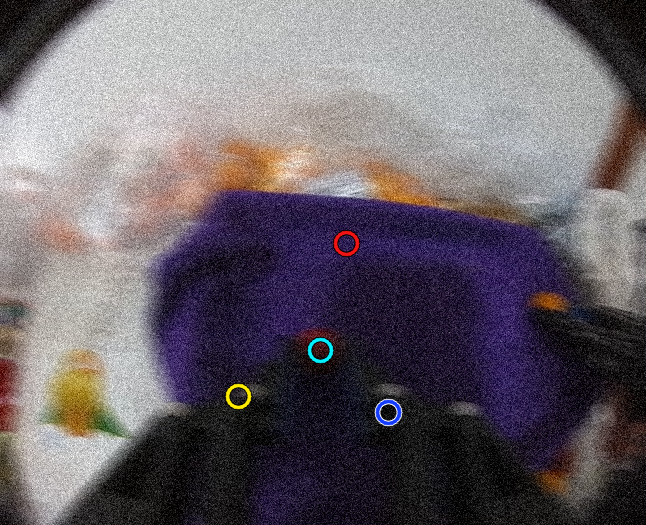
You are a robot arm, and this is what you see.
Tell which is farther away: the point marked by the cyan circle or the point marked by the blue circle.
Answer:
The point marked by the cyan circle, by depth.
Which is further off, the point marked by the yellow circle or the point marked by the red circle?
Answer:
The point marked by the red circle lies farther out.
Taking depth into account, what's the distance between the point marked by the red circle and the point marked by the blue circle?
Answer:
Straight line: 13.1 centimetres.
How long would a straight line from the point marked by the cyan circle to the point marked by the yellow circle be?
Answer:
About 4.8 centimetres.
